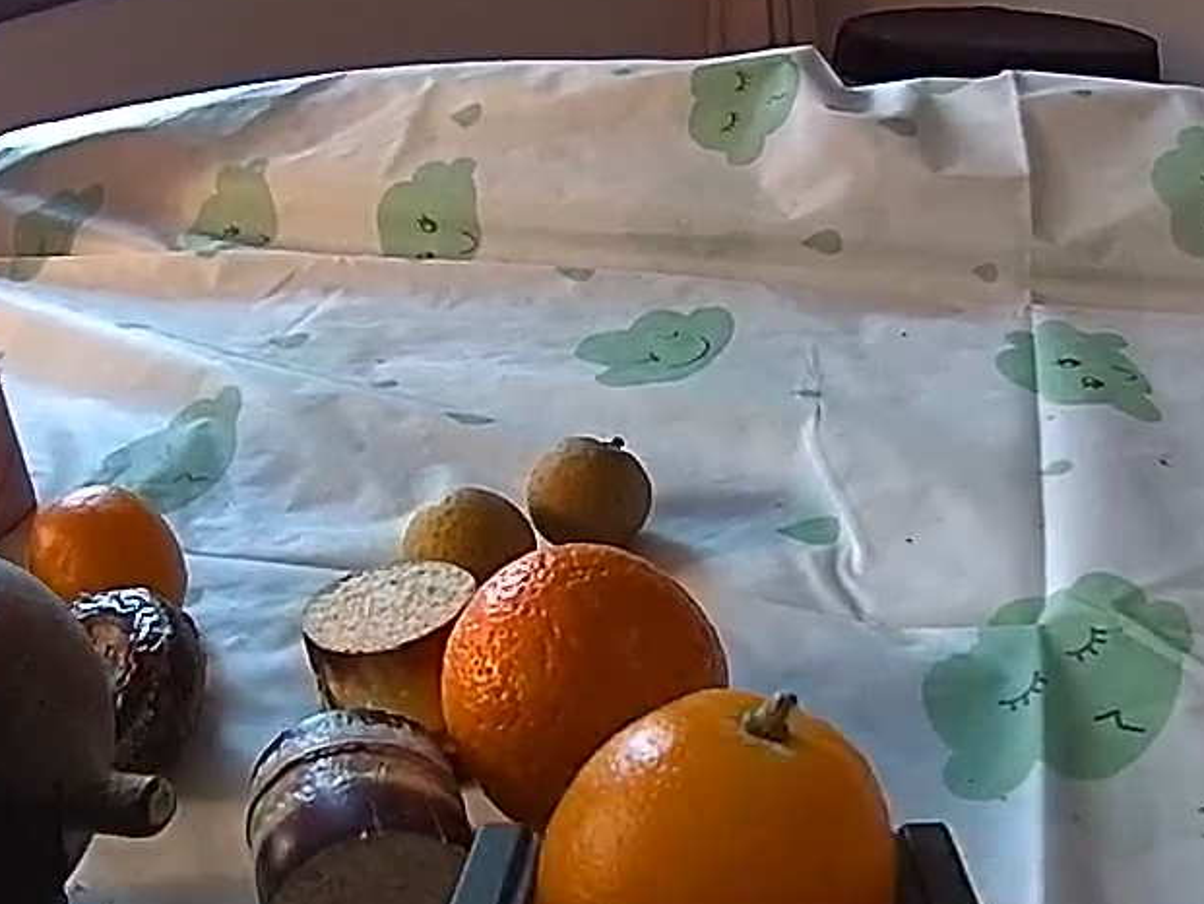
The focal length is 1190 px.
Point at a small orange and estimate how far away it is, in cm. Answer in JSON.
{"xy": [101, 536], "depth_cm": 22.7}
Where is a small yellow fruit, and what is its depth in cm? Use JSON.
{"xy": [468, 528], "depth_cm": 23.6}
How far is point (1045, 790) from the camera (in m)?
0.187
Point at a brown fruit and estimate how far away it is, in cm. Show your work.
Pixel: (586, 493)
Edges: (528, 487), (651, 494)
Apparent size = √((651 - 528)² + (494 - 487)²) = 123 px
True size ≈ 2.6 cm
Depth = focal length × true size / apparent size = 1190 × 2.6 / 123 = 25.2 cm
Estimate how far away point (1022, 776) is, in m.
0.191
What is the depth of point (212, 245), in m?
0.437
